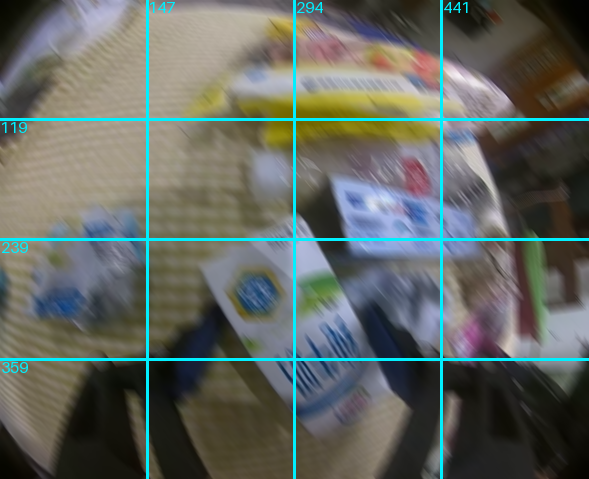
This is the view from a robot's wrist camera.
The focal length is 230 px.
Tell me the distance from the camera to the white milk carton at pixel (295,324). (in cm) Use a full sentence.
The distance between the camera and the white milk carton at pixel (295,324) comes out to 8.0 cm.
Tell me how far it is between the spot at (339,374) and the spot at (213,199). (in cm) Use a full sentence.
Taking depth into account, the spot at (339,374) and the spot at (213,199) are 10.6 cm apart.
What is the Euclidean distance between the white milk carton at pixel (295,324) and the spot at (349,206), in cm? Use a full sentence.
The estimated distance from the spot at (349,206) to the white milk carton at pixel (295,324) is 4.9 cm.
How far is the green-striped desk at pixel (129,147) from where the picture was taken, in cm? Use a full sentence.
The green-striped desk at pixel (129,147) appears at a camera distance of 10.2 cm.
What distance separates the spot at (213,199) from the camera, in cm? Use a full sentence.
The distance from the camera to the spot at (213,199) is 11.6 cm.
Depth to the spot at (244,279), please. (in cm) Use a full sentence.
The z-distance from the camera to the spot at (244,279) is 8.0 cm.
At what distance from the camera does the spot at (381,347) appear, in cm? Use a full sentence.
Along the camera's viewing axis, the spot at (381,347) is 8.2 cm out.
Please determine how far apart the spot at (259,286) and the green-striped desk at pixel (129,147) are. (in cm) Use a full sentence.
The 3D distance between the spot at (259,286) and the green-striped desk at pixel (129,147) comes to 12.0 cm.
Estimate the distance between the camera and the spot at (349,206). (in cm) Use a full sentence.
The spot at (349,206) is at a depth of 8.5 cm.
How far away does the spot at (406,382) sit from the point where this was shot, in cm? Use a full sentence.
The scene depth at the spot at (406,382) is 6.0 cm.
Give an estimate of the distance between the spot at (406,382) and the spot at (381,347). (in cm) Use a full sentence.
As the crow flies, the spot at (406,382) to the spot at (381,347) is 2.3 cm.
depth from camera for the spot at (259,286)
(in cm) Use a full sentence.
From the viewpoint of this photo, the spot at (259,286) is 8.0 cm away.
